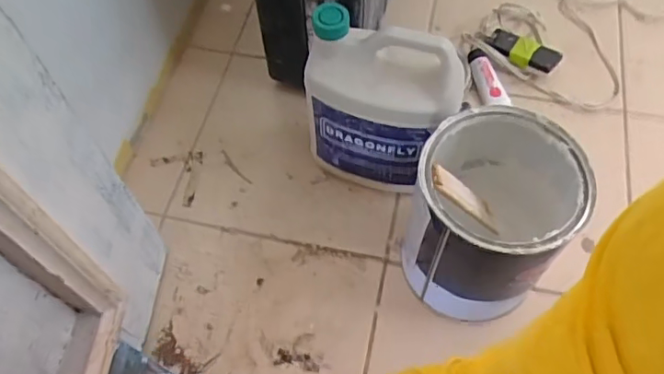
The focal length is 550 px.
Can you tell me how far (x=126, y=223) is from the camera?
599 mm

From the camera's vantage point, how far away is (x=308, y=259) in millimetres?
715

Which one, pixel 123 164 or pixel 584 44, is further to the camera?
pixel 584 44

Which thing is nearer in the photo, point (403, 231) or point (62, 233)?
point (62, 233)

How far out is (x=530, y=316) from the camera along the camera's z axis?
67.2 cm

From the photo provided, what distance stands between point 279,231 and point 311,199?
64 mm

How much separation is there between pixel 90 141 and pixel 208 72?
41.6 centimetres

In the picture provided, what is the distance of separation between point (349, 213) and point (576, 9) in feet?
1.813

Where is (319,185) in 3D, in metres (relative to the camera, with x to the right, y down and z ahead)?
(-0.018, -0.002, 0.782)

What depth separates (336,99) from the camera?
630mm

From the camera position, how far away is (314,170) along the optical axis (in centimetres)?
79.0

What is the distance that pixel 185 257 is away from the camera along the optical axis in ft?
2.411

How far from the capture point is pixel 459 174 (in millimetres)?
698

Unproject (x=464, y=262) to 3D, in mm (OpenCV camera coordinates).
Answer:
(135, 77, 563)

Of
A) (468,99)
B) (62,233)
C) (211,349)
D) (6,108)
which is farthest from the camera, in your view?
(468,99)

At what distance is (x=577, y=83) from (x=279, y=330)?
0.591 meters

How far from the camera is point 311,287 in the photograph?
2.298ft

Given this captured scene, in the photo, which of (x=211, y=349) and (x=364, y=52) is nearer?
(x=364, y=52)

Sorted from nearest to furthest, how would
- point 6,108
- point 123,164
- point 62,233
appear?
point 6,108
point 62,233
point 123,164

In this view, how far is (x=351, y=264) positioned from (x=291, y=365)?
142mm

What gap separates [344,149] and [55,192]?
1.150 ft

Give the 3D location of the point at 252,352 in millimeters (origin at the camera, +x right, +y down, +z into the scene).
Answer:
(-96, 199, 667)

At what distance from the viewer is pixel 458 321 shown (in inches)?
26.77
